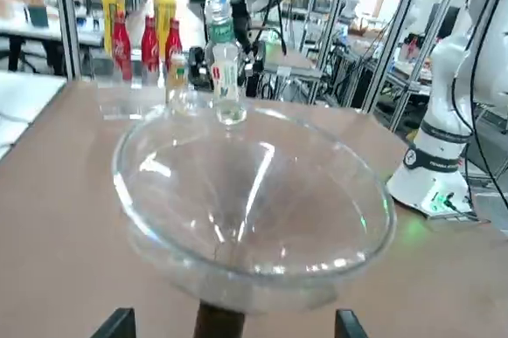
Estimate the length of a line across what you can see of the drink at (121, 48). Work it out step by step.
Physical size ~ 20.6 cm
Endpoints: (119, 11), (123, 80)
Size in the image = sqrt((123 - 119)**2 + (80 - 11)**2) = 69 px
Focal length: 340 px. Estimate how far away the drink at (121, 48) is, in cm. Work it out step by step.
Distance from the camera = focal length * physical size / size in the image = 340 * 20.6 / 69 = 101.5 cm
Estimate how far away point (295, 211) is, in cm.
23.2
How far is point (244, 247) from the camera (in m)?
0.22
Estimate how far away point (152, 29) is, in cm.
102.5
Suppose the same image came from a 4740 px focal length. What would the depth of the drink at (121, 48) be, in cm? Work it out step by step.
Distance from the camera = focal length * physical size / size in the image = 4740 * 20.6 / 69 = 1415.1 cm
